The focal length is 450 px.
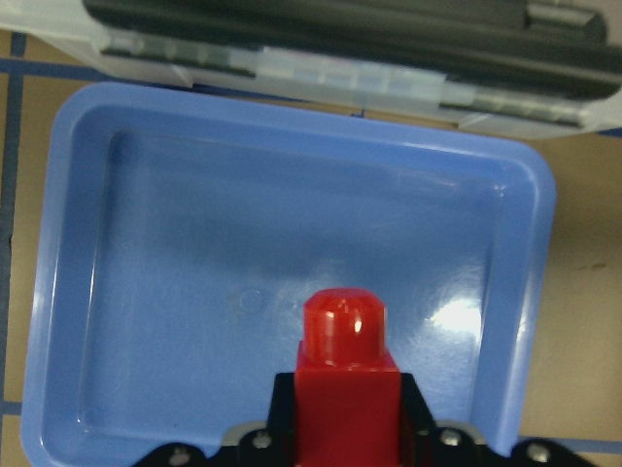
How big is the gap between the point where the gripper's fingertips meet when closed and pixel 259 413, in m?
0.190

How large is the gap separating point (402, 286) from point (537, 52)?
0.680 feet

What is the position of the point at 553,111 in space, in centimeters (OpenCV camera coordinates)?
(8.6, -4.4, 16.3)

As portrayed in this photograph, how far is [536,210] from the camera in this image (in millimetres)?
307

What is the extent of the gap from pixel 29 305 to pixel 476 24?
327 millimetres

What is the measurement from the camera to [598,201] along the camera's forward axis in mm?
336

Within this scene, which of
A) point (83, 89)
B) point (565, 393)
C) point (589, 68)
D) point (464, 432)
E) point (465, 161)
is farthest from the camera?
point (565, 393)

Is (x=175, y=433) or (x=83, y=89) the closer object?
(x=83, y=89)

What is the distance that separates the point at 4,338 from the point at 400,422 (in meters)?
0.304

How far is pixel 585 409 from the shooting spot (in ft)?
1.123

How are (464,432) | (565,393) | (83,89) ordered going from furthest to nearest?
(565,393)
(83,89)
(464,432)

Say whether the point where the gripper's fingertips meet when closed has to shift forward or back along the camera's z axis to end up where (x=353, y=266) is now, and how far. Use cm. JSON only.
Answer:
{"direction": "forward", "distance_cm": 16.7}

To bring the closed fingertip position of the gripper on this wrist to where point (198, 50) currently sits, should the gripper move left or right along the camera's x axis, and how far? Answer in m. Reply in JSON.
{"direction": "left", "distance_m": 0.052}

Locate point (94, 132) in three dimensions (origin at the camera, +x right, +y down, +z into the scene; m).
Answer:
(-0.147, -0.067, 0.299)

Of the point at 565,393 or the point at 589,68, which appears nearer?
the point at 589,68

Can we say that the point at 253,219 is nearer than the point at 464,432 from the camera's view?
No

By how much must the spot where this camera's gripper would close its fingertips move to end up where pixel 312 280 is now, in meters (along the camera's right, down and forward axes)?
(-0.014, -0.024, 0.166)

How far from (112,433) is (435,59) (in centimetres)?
32.4

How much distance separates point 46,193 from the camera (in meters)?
0.289

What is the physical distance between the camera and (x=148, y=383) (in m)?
0.323

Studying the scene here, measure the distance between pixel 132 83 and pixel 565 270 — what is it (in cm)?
34.2

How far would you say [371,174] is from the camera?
1.067ft

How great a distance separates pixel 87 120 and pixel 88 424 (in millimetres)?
213

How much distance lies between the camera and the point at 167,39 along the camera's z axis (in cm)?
15.1

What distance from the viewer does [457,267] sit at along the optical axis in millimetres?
332

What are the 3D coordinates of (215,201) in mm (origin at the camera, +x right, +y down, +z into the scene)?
(-71, -22, 321)

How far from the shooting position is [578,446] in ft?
1.126
